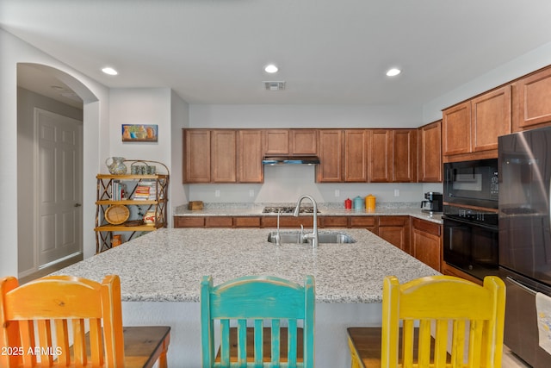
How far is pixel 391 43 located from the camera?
2.41 m

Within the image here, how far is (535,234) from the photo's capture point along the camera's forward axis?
1.76 meters

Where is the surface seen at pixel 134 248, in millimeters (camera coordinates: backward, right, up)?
(-1792, -922, -423)

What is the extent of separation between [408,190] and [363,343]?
12.6 feet

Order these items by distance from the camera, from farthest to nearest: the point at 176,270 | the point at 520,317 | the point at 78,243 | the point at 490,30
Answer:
1. the point at 78,243
2. the point at 490,30
3. the point at 520,317
4. the point at 176,270

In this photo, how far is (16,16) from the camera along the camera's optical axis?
6.79 ft

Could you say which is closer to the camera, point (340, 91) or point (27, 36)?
point (27, 36)

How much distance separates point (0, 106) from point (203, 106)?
2.51m

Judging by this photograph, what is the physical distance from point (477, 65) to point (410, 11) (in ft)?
4.86

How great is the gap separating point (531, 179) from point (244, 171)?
322 centimetres

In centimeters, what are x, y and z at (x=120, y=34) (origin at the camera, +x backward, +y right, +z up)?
(-227, -129, 124)

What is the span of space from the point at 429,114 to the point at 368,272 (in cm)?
388

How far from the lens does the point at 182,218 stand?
3.75m

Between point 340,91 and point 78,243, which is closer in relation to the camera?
point 340,91

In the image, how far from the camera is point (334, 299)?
3.45 feet

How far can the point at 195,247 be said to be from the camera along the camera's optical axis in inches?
71.2

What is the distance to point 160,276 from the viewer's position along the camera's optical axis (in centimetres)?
127

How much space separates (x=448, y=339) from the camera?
2174mm

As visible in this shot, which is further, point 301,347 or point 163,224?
point 163,224

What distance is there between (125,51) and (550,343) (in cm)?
387

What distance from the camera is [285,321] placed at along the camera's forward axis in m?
1.43

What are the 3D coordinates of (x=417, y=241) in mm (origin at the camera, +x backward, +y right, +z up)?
(-3686, 1908, -777)

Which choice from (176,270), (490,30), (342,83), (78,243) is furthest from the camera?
(78,243)
